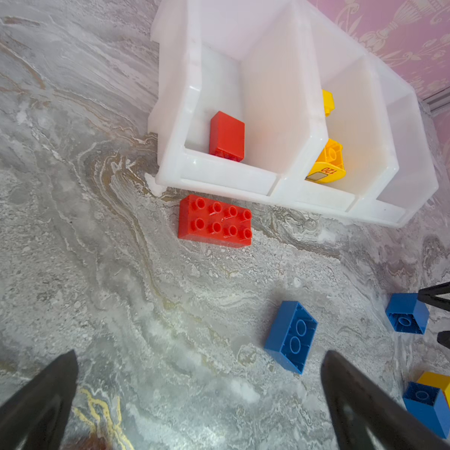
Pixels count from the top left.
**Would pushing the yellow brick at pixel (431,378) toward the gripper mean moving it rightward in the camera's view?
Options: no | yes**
no

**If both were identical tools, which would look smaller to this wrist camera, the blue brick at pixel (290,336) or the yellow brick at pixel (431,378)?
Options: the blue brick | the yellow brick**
the yellow brick

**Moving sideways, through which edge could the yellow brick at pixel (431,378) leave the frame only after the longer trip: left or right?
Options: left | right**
left

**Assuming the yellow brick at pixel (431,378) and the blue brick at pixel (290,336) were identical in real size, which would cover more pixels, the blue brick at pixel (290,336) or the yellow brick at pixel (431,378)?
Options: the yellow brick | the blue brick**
the blue brick

